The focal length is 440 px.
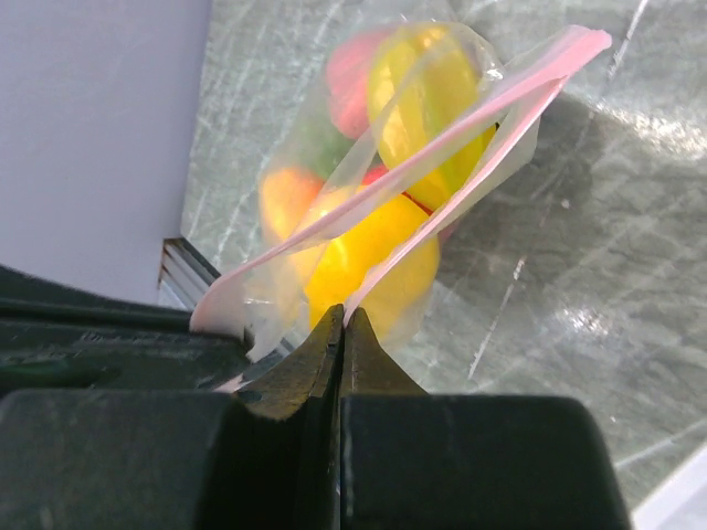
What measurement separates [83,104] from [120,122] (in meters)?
0.046

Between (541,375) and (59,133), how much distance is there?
0.601 metres

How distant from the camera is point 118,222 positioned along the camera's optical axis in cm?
62.9

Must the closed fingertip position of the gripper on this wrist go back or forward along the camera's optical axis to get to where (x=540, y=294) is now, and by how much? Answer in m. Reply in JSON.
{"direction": "forward", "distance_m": 0.141}

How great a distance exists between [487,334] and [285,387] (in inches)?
10.44

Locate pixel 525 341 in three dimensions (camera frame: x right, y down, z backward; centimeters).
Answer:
(11.3, 5.5, -30.1)

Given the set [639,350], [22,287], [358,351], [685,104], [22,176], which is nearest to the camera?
[358,351]

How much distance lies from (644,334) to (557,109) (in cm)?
14.6

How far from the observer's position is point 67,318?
0.397ft

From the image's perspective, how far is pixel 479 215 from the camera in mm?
317

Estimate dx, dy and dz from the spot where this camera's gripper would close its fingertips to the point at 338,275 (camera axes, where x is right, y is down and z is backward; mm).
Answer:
(-8, -11, -89)

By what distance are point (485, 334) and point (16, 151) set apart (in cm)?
57.1

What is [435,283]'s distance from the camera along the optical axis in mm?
347

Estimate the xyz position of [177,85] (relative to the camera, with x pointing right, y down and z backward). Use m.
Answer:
(-0.256, -0.245, -0.597)

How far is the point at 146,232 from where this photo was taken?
0.662 meters

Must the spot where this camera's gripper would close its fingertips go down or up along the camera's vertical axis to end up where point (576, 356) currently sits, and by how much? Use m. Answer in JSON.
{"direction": "down", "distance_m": 0.042}

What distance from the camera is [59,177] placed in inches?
21.75

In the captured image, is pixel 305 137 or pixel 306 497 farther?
pixel 305 137

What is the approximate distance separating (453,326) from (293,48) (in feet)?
1.068

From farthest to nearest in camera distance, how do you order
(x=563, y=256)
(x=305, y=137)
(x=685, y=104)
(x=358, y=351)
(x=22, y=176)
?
(x=22, y=176) > (x=305, y=137) > (x=563, y=256) > (x=685, y=104) > (x=358, y=351)

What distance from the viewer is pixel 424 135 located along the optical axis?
22.2 cm

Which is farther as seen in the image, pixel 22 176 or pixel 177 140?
pixel 177 140

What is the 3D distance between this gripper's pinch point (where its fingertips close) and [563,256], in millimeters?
188

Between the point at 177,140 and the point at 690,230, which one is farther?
the point at 177,140

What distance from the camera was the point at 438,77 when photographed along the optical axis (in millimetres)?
229

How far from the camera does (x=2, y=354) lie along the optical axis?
0.109 meters

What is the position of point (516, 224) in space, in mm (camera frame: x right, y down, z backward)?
(106, -26, -298)
